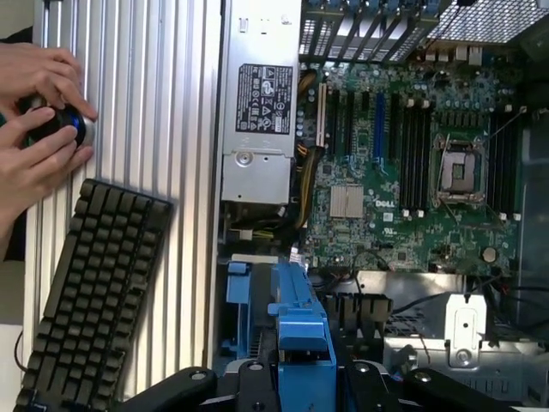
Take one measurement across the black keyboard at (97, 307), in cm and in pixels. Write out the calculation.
Physical size: about 12.2 cm
Edge pixels: (50, 293), (136, 320)
Size in pixels = sqrt((136 - 50)^2 + (320 - 293)^2) = 90 px
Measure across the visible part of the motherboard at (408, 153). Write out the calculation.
Physical size: about 28.7 cm
Edge pixels: (406, 270), (411, 64)
Size in pixels = sqrt((411 - 406)^2 + (270 - 64)^2) = 206 px
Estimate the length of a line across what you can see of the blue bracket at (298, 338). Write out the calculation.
Physical size: about 2.0 cm
Edge pixels: (278, 341), (329, 334)
Size in pixels = sqrt((329 - 278)^2 + (341 - 334)^2) = 51 px
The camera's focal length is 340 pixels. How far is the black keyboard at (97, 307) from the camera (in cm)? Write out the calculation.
Depth = focal length * physical size / size in pixels = 340 * 12.2 / 90 = 46.1 cm
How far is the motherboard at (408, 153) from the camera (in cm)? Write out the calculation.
Depth = focal length * physical size / size in pixels = 340 * 28.7 / 206 = 47.4 cm
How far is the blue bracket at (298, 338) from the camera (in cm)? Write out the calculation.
Depth = focal length * physical size / size in pixels = 340 * 2.0 / 51 = 13.3 cm
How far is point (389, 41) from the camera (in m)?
0.410
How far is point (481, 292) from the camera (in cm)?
48.0
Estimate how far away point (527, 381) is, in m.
0.385
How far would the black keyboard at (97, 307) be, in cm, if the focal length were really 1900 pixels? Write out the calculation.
Depth = focal length * physical size / size in pixels = 1900 * 12.2 / 90 = 257.6 cm
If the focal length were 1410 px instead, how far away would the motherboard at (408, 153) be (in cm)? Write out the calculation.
Depth = focal length * physical size / size in pixels = 1410 * 28.7 / 206 = 196.4 cm
